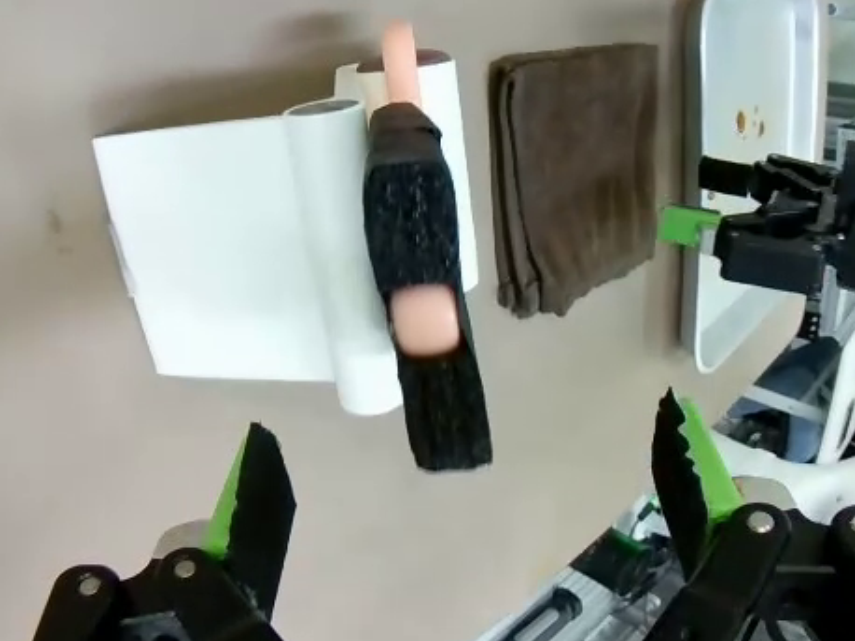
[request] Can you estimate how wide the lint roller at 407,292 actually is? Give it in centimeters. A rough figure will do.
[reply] approximately 2 centimeters
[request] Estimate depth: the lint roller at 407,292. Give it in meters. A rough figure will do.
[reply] approximately 0.15 meters
